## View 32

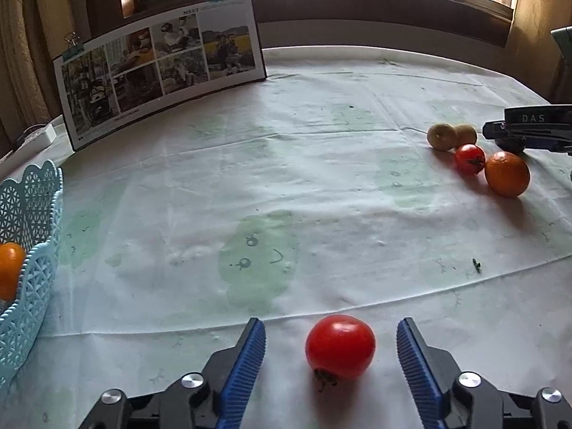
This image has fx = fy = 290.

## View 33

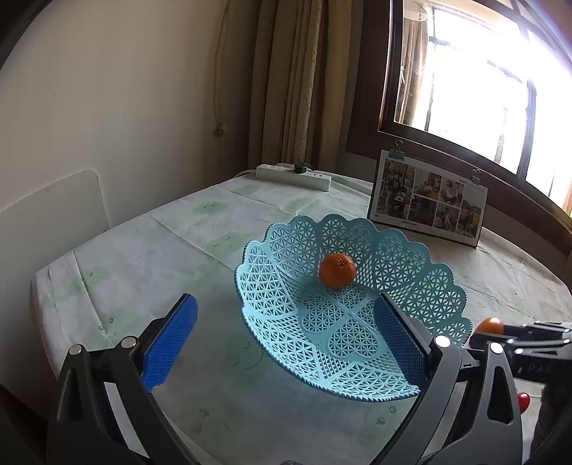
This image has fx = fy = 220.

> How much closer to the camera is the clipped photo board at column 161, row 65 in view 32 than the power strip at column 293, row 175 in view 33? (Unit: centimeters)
24.3
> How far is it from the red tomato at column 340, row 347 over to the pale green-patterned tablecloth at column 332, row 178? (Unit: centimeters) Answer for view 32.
13.5
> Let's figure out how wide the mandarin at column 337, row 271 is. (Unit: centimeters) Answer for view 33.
4.0
